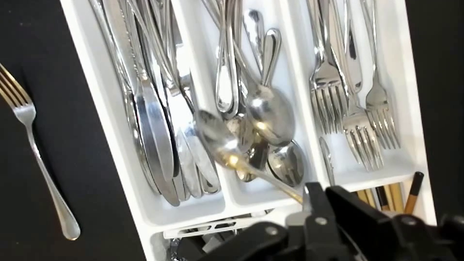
**Question:** Should a planner that only sees the left half of the picture be able to grasp the polished handle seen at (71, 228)?
**Answer:** Yes.

**Question:** Turned upside down by a half turn, would the image show the polished handle in its left half?
**Answer:** No.

